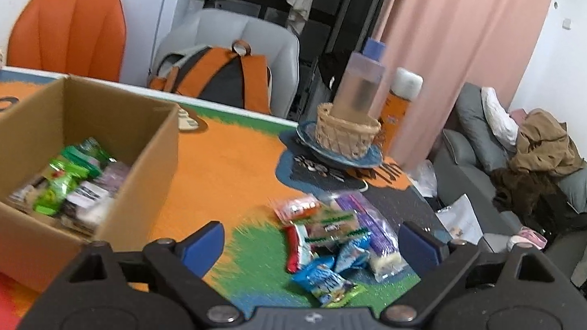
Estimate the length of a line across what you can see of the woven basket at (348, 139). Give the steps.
True span ≈ 10.0 cm
Edges: (316, 122), (372, 142)
Span in pixels = √((372 - 316)² + (142 - 122)²) = 59 px
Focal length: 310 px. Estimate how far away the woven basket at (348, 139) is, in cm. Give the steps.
Distance from the camera = focal length · true span / span in pixels = 310 · 10.0 / 59 = 52.5 cm
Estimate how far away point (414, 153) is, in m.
2.108
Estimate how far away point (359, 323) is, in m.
0.057
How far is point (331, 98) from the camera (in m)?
1.928
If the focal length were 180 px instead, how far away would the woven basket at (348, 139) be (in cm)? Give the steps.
Distance from the camera = focal length · true span / span in pixels = 180 · 10.0 / 59 = 30.5 cm
